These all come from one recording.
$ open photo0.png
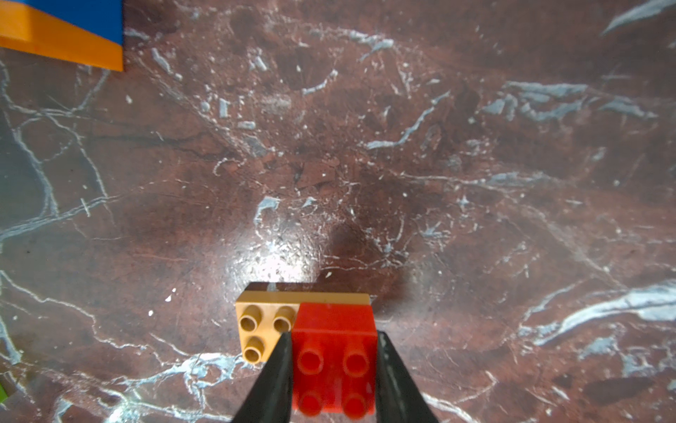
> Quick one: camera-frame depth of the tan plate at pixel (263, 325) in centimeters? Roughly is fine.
Roughly 11 cm from the viewpoint.
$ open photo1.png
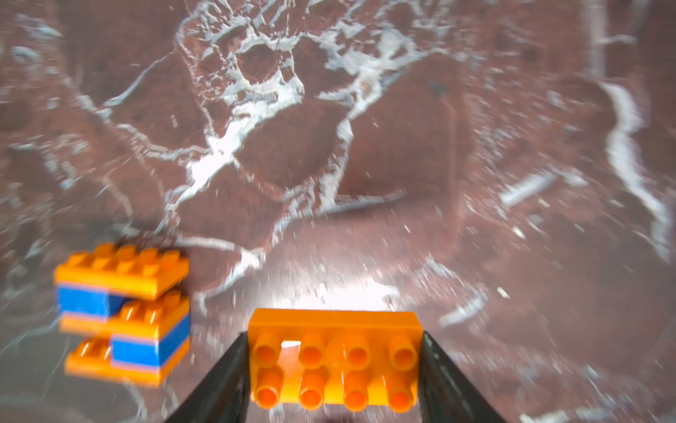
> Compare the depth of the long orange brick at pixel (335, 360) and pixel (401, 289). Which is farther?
Looks like pixel (401, 289).
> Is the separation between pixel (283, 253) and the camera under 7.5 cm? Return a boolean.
False
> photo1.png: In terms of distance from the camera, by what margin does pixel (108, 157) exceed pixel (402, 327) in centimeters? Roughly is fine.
I'd say 8 cm.
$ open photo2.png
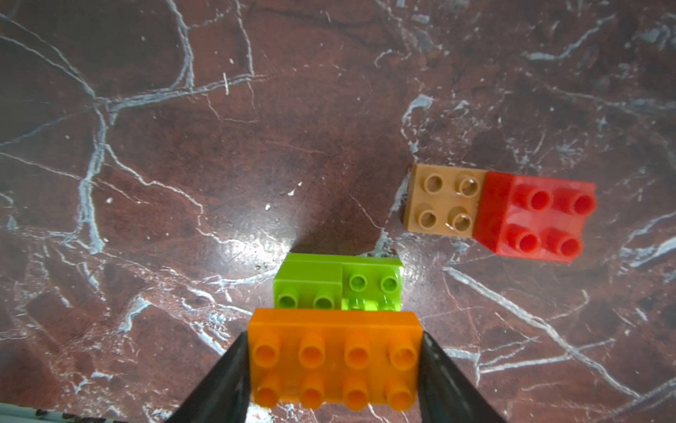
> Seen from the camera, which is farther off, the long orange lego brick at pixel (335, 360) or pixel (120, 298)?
It would be pixel (120, 298).
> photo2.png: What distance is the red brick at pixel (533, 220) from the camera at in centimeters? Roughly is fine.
Its depth is about 10 cm.
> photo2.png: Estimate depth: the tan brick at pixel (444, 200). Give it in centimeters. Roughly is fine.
Its depth is about 11 cm.
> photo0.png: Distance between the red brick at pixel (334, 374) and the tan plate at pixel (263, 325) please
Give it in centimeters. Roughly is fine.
They're about 4 cm apart.
